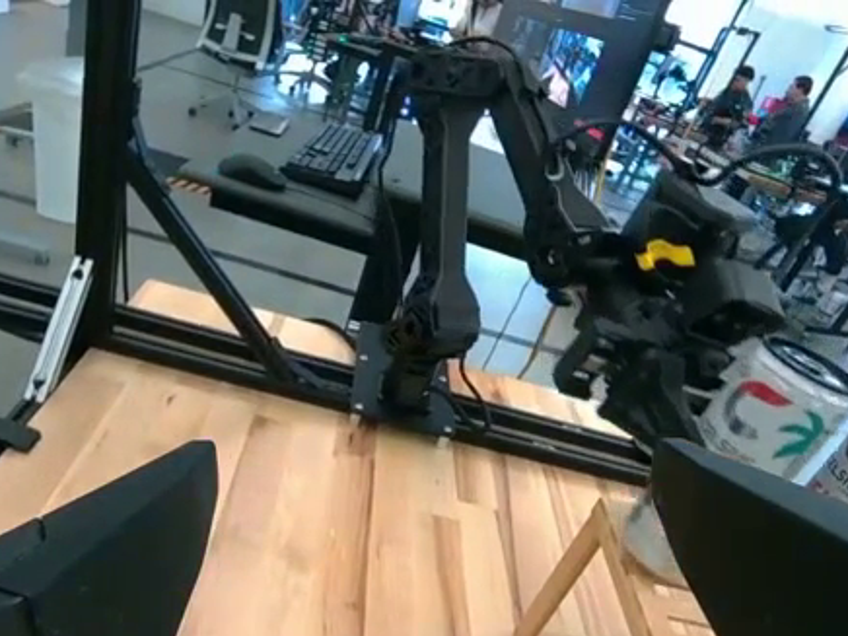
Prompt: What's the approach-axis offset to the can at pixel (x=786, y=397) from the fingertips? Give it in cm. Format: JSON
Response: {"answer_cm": 22.0}

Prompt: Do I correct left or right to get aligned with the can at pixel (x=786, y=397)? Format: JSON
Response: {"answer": "right"}

